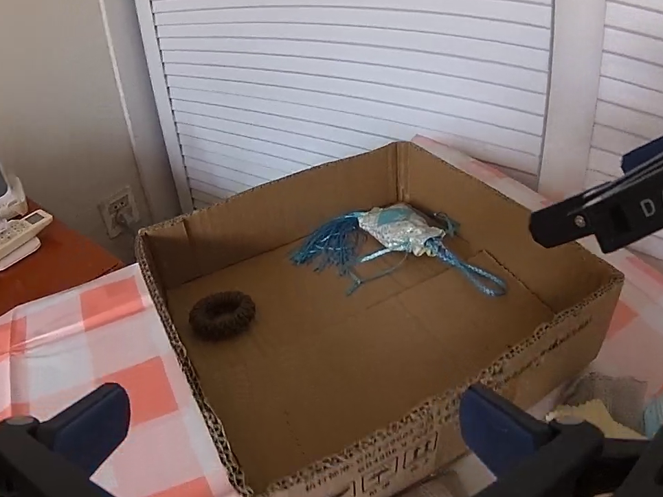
- which way does the brown scrunchie move in the image to get to the cardboard box seen at [328, 408], up or down? Answer in JSON.
- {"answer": "down"}
- The brown scrunchie is the target. Which way does the cardboard box seen at [328, 408] have to move in the image to reach it, right or left? Answer in JSON.
- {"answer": "left"}
- Is the brown scrunchie too wide for the fingers, given they open to 3 centimetres? Answer in JSON.
- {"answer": true}
